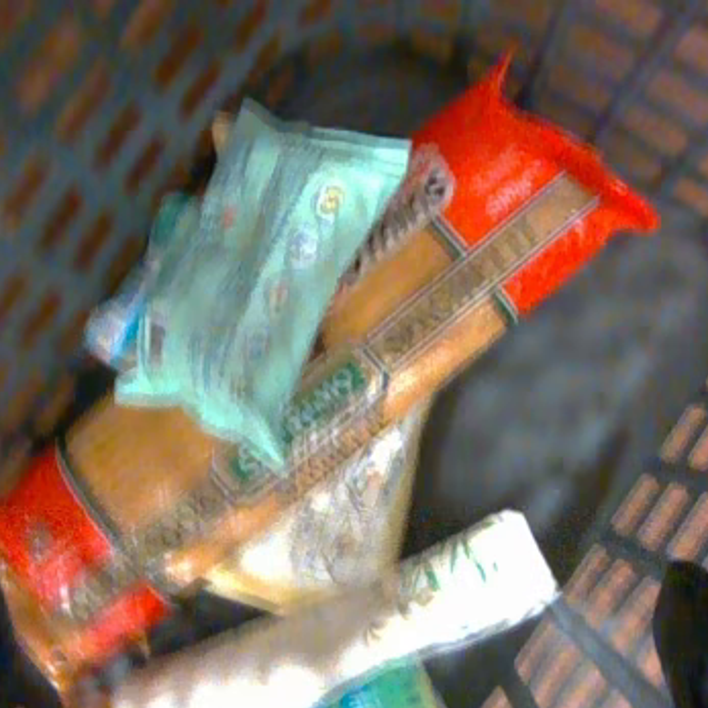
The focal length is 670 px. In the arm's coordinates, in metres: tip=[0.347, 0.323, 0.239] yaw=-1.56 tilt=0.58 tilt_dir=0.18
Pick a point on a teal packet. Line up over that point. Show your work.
Teal packet: pixel (305, 182)
Where the gripper would land: (379, 500)
Offset right in the image ≈ -0.024 m
Offset up in the image ≈ 0.111 m
Image right, in the arm's axes = (cos(yaw), sin(yaw)) = (cos(-1.56), sin(-1.56)) = (0.011, -1.000)
Image up, in the arm's axes = (-sin(yaw), cos(yaw)) = (1.000, 0.011)
Move = offset right * image right + offset up * image up = -0.024 * (0.011, -1.000) + 0.111 * (1.000, 0.011) = (0.111, 0.025) m
Goal = tip + move = (0.347, 0.323) + (0.111, 0.025) = (0.458, 0.348) m
Length of the move = sqrt(0.111^2 + 0.025^2) = 0.114 m
Lined up before the move (within 0.02 m)? 0.114 >= 0.02, so no
